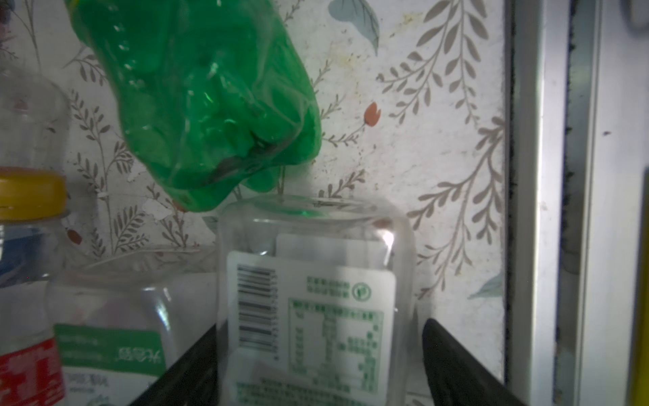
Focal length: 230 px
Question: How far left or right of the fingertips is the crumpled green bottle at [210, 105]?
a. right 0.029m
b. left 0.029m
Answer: b. left 0.029m

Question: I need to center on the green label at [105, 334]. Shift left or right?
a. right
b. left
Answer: b. left

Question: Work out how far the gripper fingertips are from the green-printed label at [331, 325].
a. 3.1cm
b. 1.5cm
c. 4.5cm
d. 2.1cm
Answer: a. 3.1cm

